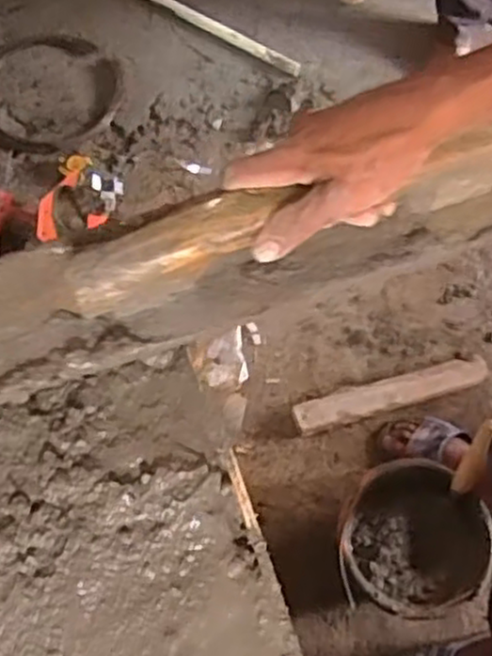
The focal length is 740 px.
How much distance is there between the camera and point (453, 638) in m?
1.294

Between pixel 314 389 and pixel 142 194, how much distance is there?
0.577 meters

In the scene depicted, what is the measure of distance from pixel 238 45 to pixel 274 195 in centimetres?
140.9

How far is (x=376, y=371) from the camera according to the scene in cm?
147.3

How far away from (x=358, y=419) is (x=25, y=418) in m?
0.978

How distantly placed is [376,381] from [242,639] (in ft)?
3.405

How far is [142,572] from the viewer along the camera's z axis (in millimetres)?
476

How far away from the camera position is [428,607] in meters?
1.178

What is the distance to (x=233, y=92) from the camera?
5.591 feet

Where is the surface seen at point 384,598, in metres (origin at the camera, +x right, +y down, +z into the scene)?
(0.222, 0.436, 1.179)

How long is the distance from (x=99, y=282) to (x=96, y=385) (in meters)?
0.079

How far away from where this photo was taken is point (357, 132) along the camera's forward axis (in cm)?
44.3

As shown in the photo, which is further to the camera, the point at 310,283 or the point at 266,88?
the point at 266,88

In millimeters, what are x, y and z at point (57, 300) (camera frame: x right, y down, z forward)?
(-134, -19, 524)

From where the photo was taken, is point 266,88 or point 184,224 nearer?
point 184,224

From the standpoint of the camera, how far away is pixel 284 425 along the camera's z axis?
144.4 centimetres

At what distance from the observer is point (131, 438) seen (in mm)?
505

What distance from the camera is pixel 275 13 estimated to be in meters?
1.822

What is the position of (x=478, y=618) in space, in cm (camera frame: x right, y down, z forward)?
(41.2, 51.7, 129.7)
